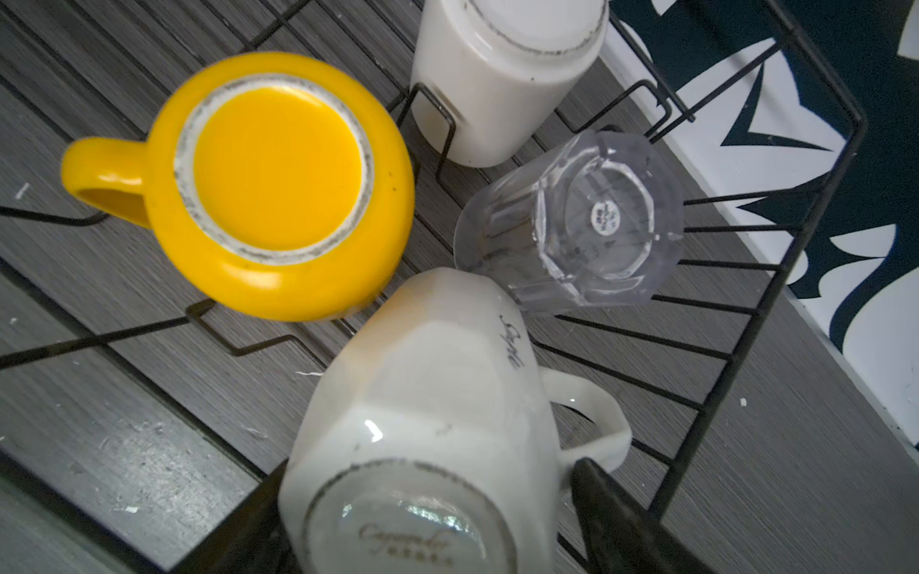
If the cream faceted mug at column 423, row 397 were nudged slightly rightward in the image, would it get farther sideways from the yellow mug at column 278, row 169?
yes
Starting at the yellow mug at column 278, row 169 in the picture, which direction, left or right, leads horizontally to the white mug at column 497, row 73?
right
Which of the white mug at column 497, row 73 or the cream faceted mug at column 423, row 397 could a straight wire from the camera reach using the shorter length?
the cream faceted mug
